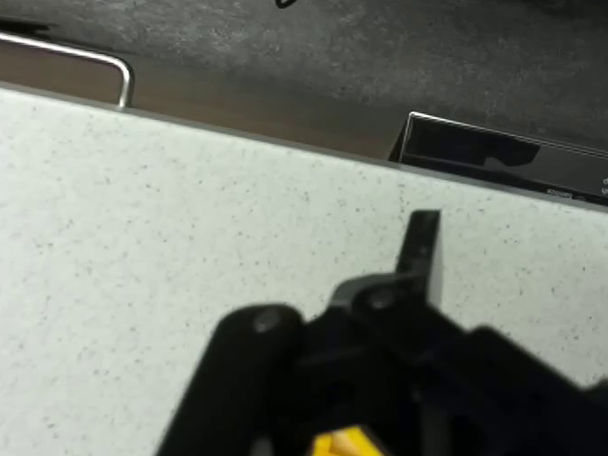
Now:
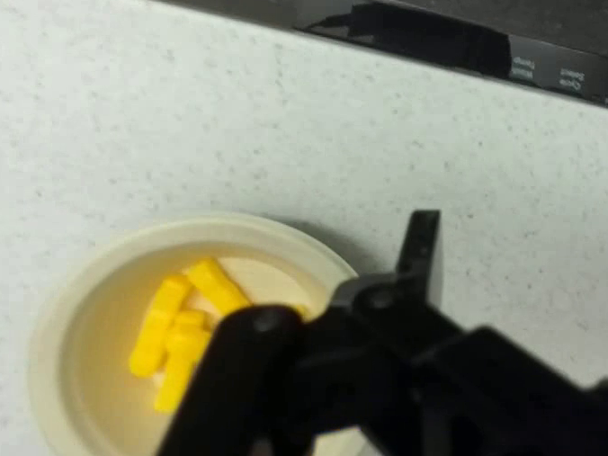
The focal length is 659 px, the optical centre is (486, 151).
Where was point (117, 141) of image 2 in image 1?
[254, 273]
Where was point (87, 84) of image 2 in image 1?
[231, 223]
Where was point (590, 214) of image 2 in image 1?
out of view
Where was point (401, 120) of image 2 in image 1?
[509, 247]
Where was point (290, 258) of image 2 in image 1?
hidden
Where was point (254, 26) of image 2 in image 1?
[378, 167]
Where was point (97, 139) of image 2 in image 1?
[237, 272]
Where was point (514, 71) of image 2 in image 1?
[604, 191]
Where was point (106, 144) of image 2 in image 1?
[245, 276]
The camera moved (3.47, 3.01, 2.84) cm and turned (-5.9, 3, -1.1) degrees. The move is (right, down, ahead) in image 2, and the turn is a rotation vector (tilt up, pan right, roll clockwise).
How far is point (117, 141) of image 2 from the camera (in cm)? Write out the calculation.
Same point in image 1: (254, 273)
Lens distortion: small
With the camera's turn undone = (254, 273) rotated by (5.9, -3, 1.1) degrees = (216, 201)
Shift in x = 216 - 117 = 99 px
Pixels from centre = 216 - 486 = -270 px
Depth = (focal length × move right - pixels from centre × move ahead) / shift = (659 × 3.47 - (-270) × 2.84) / 99 = (2286.73 - (-766.8)) / 99 = 3053.53 / 99 = 30.8 cm
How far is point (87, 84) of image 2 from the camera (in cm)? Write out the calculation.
Same point in image 1: (231, 223)
Lens distortion: small
With the camera's turn undone = (231, 223) rotated by (5.9, -3, 1.1) degrees = (191, 150)
Shift in x = 191 - 87 = 104 px
Pixels from centre = 191 - 486 = -295 px
Depth = (focal length × move right - pixels from centre × move ahead) / shift = (659 × 3.47 - (-295) × 2.84) / 104 = (2286.73 - (-837.8)) / 104 = 3124.53 / 104 = 30.0 cm
